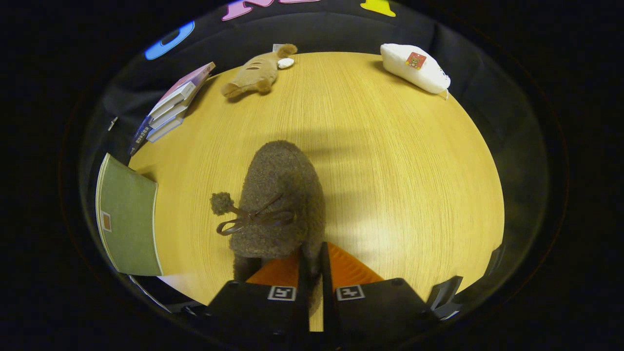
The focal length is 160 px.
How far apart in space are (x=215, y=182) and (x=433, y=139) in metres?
0.369

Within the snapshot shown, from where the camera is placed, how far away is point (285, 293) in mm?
61

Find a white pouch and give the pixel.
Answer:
(414, 67)

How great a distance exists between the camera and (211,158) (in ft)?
0.781

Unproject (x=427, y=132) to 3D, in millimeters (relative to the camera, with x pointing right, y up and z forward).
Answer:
(188, 97, 214)

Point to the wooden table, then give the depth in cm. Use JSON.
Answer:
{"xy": [400, 161], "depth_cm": 20.0}

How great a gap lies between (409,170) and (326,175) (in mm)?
115

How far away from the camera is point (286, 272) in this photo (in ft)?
0.296

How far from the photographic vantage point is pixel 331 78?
28.3cm

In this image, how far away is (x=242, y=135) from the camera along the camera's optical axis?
0.247 m

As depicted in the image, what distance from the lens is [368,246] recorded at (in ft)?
0.540

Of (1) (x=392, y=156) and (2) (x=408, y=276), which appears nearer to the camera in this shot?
(2) (x=408, y=276)

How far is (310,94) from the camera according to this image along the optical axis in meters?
0.265

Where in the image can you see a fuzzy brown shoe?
(280, 195)

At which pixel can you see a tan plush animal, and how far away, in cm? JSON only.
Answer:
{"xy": [256, 73], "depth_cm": 24.5}

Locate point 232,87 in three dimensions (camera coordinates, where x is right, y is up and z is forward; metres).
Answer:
(-0.177, 0.228, 0.243)

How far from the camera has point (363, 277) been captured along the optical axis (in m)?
0.080

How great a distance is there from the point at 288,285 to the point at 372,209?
5.47 inches

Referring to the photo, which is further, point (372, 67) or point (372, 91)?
point (372, 67)

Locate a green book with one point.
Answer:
[127,217]

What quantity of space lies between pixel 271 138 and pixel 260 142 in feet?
0.064

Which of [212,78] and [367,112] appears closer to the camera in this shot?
[367,112]
